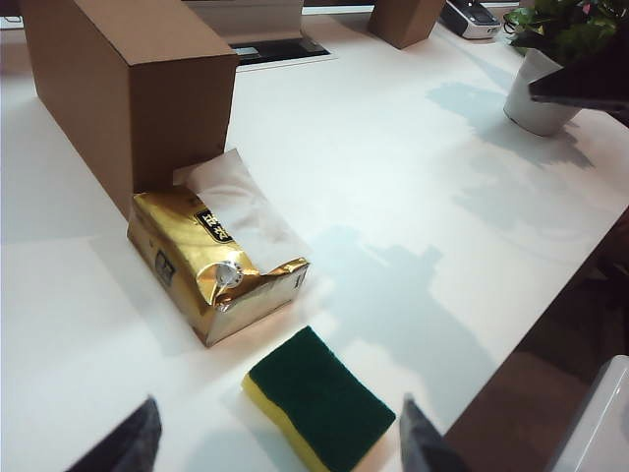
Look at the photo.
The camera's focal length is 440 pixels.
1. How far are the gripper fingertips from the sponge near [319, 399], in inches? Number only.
10.2
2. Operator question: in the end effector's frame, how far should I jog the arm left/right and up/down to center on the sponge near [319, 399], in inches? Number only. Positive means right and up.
0.2, -7.6
